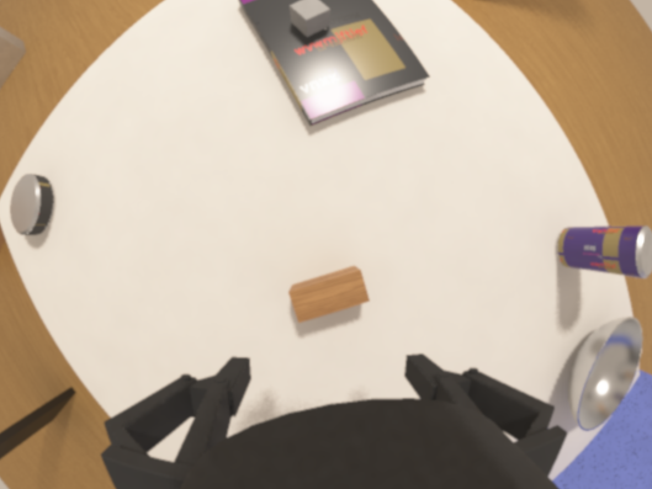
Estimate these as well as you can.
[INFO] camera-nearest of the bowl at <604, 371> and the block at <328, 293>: The block
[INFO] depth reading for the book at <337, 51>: 261 millimetres
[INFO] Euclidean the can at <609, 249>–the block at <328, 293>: 303 millimetres
